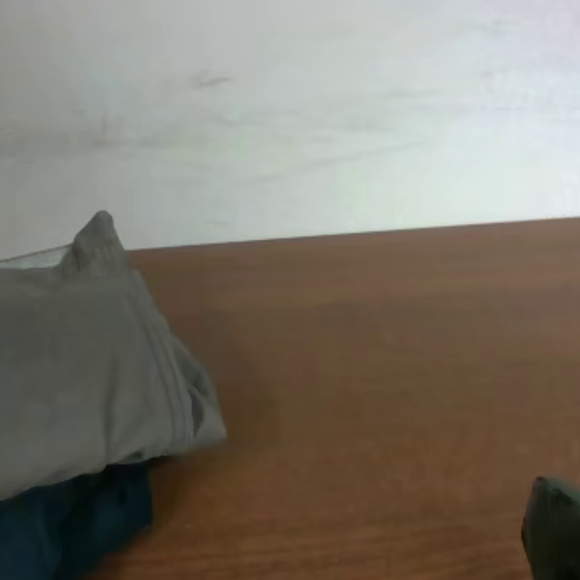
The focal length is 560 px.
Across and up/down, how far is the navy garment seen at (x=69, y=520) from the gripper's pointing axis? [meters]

left: 0.087 meters; down: 0.130 meters

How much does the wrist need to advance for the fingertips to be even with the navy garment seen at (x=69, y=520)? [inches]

~4.8 inches

